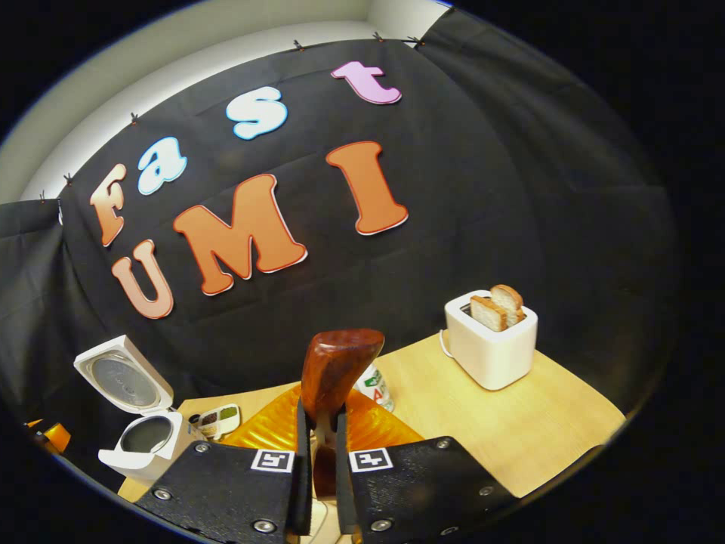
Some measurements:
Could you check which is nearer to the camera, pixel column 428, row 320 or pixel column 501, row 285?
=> The nearer one is pixel column 501, row 285.
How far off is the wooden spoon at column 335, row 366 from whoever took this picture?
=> It's roughly 8.7 cm from the lens.
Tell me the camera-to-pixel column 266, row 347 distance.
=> 73.4 cm.
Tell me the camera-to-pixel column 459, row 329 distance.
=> Roughly 49.0 cm from the viewpoint.
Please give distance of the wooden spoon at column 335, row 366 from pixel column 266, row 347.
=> Looks like 76.0 cm.
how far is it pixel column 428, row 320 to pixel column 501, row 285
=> Roughly 37.6 cm in a straight line.
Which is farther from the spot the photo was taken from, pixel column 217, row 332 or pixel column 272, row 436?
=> Pixel column 217, row 332.
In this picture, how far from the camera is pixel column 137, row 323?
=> 67.1 cm.
